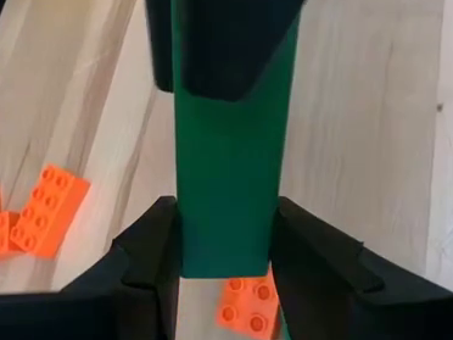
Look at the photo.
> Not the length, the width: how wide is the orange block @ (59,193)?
Approximately 3.6 centimeters.
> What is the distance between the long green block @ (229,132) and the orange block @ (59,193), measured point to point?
Approximately 23.1 centimeters.
